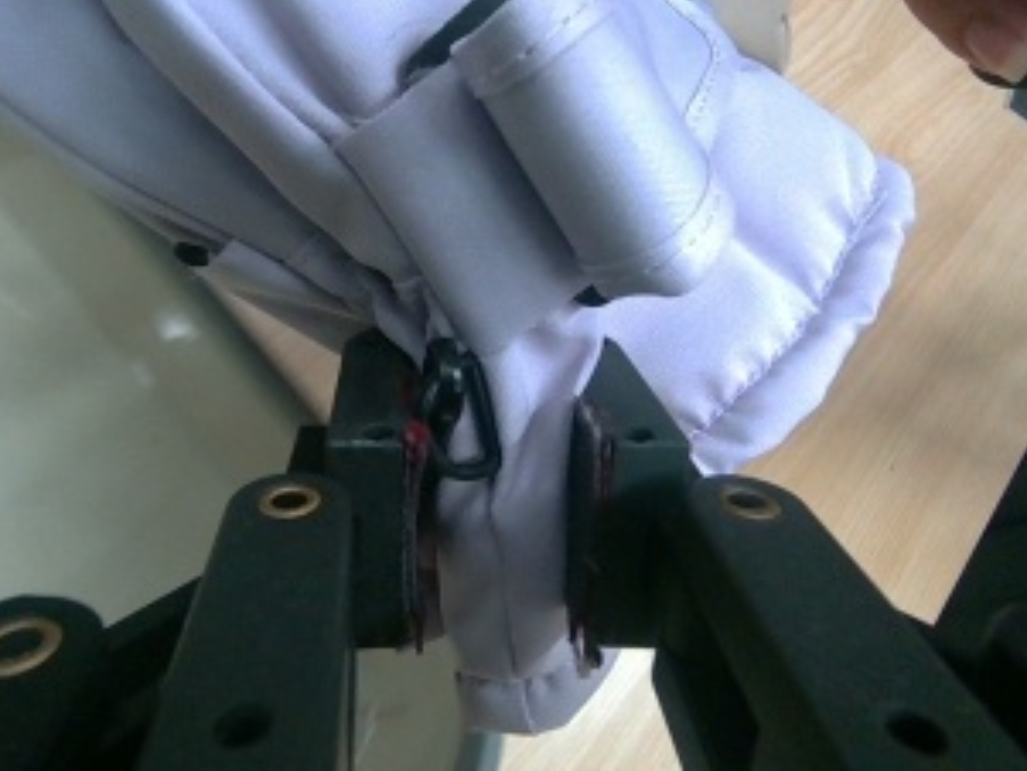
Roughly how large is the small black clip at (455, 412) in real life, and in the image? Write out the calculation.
Actual size ≈ 1.7 cm
Endpoints: (437, 339), (472, 478)
Size in the image = √((472 − 437)² + (478 − 339)²) = 143 px
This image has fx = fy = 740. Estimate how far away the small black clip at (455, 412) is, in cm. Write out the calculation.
Distance = focal length × actual size / size in the image = 740 × 1.7 / 143 = 8.8 cm
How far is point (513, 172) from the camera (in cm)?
7.9
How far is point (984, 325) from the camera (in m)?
0.362
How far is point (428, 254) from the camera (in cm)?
8.1
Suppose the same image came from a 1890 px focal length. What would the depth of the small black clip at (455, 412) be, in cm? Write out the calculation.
Distance = focal length × actual size / size in the image = 1890 × 1.7 / 143 = 22.5 cm
